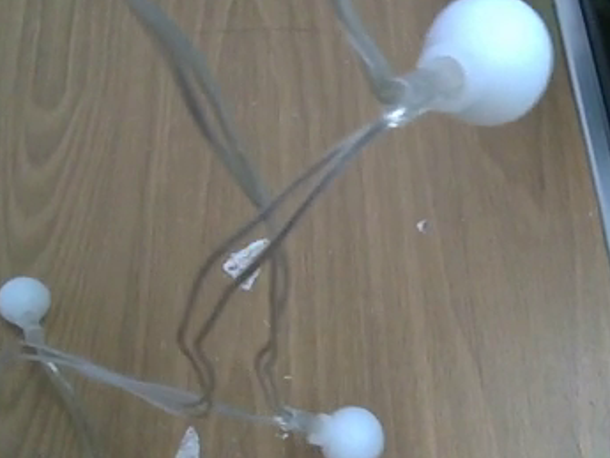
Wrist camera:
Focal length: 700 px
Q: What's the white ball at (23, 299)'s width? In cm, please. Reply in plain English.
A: roughly 1.8 centimeters
